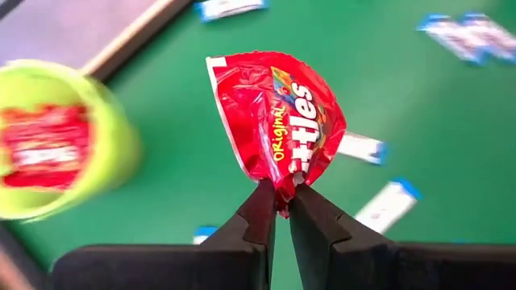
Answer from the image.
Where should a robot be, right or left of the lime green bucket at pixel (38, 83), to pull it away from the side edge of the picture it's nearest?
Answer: right
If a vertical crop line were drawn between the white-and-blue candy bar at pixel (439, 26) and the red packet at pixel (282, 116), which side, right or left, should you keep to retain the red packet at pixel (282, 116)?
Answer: left
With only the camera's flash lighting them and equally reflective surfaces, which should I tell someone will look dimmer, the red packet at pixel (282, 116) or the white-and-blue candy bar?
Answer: the white-and-blue candy bar
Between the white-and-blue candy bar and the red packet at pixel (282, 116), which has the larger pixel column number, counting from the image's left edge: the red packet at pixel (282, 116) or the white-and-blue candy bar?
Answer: the white-and-blue candy bar
